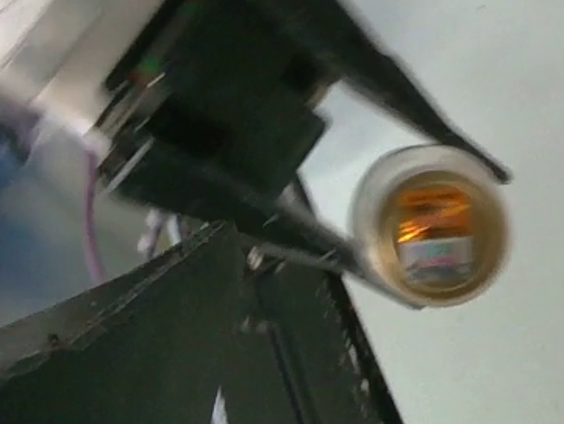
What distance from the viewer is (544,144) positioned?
0.496m

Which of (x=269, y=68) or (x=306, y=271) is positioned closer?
(x=269, y=68)

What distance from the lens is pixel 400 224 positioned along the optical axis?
18.1cm

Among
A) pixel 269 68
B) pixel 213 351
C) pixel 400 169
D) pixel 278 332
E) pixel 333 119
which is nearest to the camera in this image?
pixel 213 351

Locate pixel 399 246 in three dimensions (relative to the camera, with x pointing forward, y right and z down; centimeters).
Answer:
(18.2, 3.2, 0.9)

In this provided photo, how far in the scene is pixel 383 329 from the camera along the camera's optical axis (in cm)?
51.6

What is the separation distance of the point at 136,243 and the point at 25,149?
26.9 cm

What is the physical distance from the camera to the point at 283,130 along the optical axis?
0.264 m

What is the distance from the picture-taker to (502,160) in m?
0.513

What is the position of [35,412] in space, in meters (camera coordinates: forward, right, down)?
(0.077, -0.024, 0.020)

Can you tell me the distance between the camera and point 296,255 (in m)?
0.242

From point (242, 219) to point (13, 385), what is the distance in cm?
16.0

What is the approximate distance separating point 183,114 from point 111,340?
0.146 metres

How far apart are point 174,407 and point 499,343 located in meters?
0.389

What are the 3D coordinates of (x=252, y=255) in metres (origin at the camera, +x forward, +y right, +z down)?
(0.615, -0.023, 0.037)

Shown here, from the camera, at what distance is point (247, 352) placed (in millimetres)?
574

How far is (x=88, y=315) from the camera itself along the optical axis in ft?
0.324

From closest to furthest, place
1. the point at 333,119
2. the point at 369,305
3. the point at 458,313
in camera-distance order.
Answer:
1. the point at 458,313
2. the point at 369,305
3. the point at 333,119

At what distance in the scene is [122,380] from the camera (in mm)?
96

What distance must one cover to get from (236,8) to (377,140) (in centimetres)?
39.3

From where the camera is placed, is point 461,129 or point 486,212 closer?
point 486,212

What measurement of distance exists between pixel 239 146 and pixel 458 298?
0.107 metres

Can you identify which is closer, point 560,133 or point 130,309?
point 130,309
